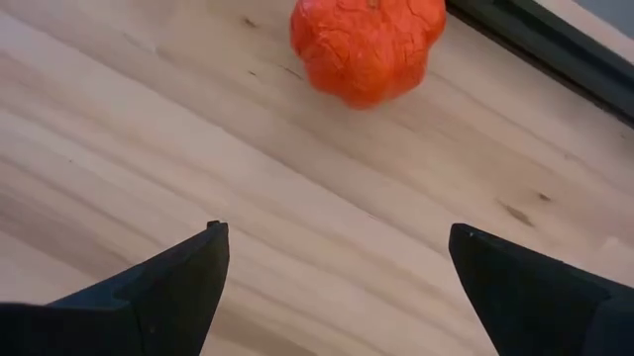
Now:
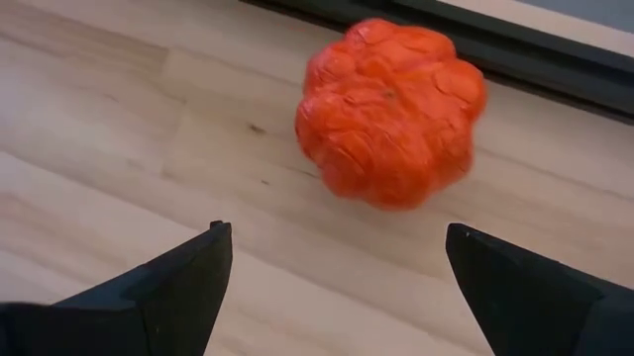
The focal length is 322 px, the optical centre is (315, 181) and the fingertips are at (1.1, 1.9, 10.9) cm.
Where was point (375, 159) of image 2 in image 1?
[353, 57]
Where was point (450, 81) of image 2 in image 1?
[419, 4]
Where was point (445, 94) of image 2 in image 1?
[414, 14]
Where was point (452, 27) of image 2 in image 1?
out of view
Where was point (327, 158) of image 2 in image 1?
[315, 53]
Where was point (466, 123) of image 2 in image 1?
[424, 41]
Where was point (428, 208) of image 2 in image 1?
[381, 114]
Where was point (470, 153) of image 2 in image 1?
[422, 68]
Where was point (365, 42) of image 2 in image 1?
out of view
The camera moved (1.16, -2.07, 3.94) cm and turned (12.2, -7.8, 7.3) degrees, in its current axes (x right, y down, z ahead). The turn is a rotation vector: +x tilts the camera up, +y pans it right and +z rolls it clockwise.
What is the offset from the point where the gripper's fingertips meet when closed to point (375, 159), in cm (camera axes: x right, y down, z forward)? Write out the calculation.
In image 1: (353, 57)
Lens distortion: small
Corrected for the turn = (353, 57) rotated by (-12.2, 7.8, -7.3) degrees = (384, 123)
Shift in y = 123 − 159 = -36 px
Pixels from centre = 123 − 181 = -58 px
Depth = (focal length × move down − pixels from centre × move ahead) ÷ shift = (322 × (-2.07) − (-58) × 3.94) ÷ (-36) = (-666.54 − (-228.52)) ÷ (-36) = -438.02 ÷ (-36) = 12.2 cm
Right of the camera = (x − centre x) × depth ÷ focal length = (375 − 315) × 12.2 ÷ 322 = 2.3 cm
Down from the camera = (y − centre y) × depth ÷ focal length = (159 − 181) × 12.2 ÷ 322 = -0.8 cm
From the fingertips = (right, down, depth) − fingertips = (2.3, -0.8, 12.2) − (1.1, 1.9, 10.9) = (1.2, -2.7, 1.3) cm
Would closing now pinch that exact spot? no
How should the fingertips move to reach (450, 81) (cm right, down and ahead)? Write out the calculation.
In image 1: (419, 4)
Lens distortion: small, but there's too little parallax to triangulate reliably
Estimated depth ≈ 11.6 cm
Right of the camera = (x − centre x) × depth ÷ focal length = (450 − 315) × 11.6 ÷ 322 = 4.9 cm
Down from the camera = (y − centre y) × depth ÷ focal length = (81 − 181) × 11.6 ÷ 322 = -3.6 cm
From the fingertips = (right, down, depth) − fingertips = (4.9, -3.6, 11.6) − (1.1, 1.9, 10.9) = (3.8, -5.5, 0.7) cm
Would closing now pinch that exact spot? no
